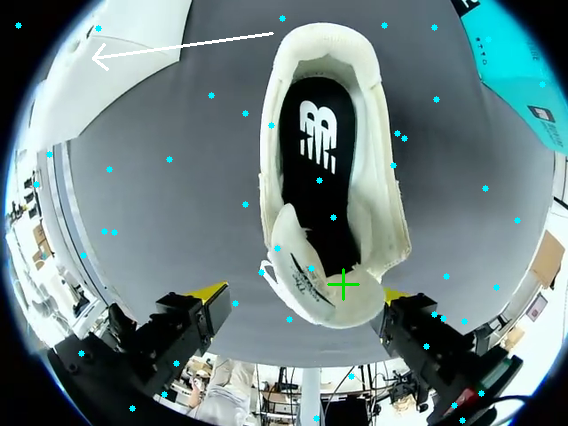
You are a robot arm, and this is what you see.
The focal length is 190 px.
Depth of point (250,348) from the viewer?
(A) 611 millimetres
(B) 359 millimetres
B
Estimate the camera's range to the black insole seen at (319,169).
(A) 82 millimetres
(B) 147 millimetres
B
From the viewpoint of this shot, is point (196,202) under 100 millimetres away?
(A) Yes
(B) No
B
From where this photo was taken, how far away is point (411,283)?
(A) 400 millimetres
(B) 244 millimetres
B
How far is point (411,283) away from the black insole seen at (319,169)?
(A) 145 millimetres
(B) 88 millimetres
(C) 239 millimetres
C
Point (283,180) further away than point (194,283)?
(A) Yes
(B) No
B
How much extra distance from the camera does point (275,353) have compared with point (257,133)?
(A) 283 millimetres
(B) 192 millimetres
B
